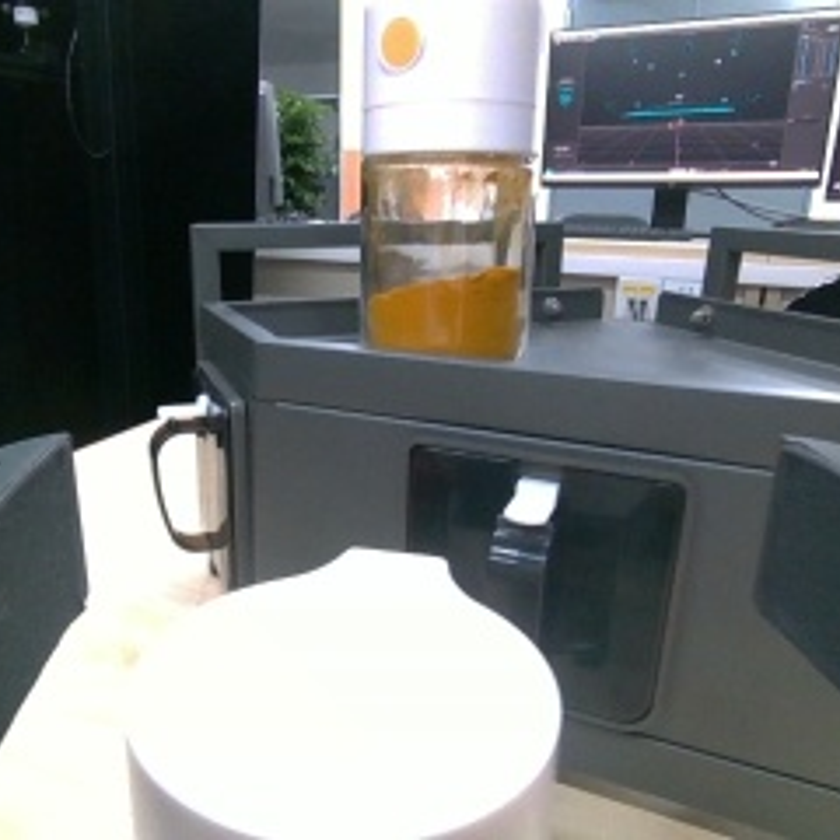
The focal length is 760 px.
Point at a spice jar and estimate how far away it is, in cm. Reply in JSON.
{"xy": [449, 50], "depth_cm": 22.2}
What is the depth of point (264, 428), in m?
0.252
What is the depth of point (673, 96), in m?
1.747
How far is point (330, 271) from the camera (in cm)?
177.2
